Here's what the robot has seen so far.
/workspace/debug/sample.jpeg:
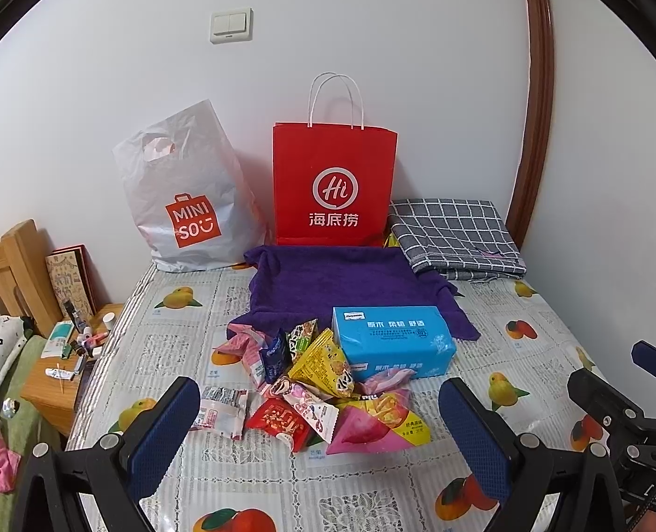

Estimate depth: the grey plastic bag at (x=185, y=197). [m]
0.452
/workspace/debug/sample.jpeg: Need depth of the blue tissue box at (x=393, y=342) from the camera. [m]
0.333
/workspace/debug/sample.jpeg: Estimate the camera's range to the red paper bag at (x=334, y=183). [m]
0.521
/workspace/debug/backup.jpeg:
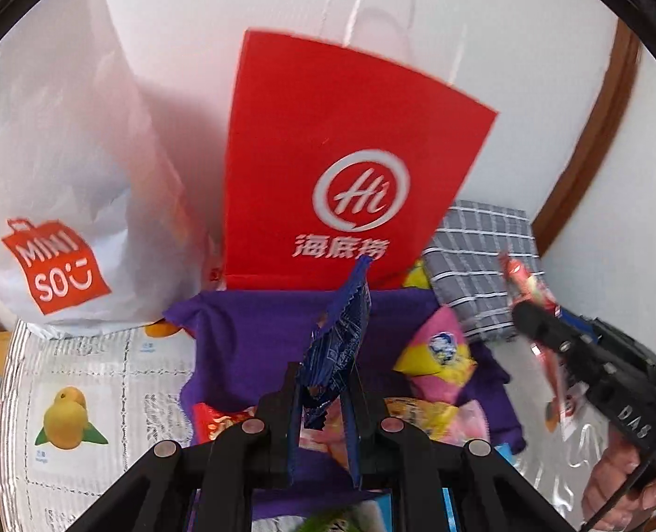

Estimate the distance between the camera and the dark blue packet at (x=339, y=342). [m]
0.094
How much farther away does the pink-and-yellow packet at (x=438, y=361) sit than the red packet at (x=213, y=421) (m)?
0.091
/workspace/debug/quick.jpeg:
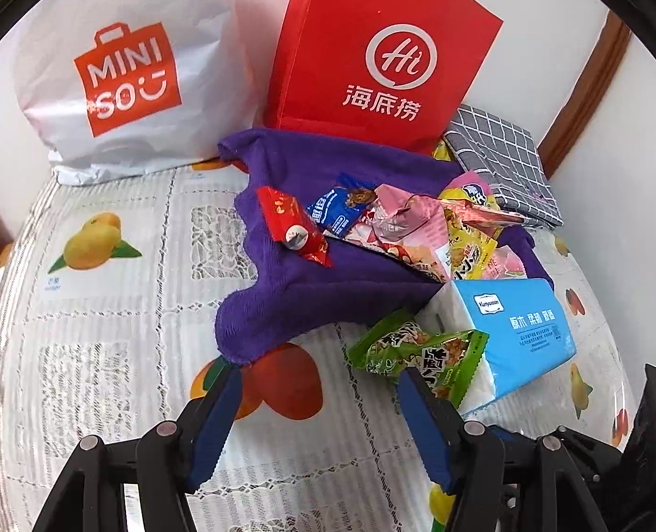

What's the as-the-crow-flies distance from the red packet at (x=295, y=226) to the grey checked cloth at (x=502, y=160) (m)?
0.448
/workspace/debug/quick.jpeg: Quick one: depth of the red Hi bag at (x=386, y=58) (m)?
0.243
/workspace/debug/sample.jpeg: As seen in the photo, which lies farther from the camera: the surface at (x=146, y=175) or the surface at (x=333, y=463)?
surface at (x=146, y=175)
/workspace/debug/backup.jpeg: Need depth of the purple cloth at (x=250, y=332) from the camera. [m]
0.281
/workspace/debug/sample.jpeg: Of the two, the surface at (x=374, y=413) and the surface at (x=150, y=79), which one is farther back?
surface at (x=150, y=79)
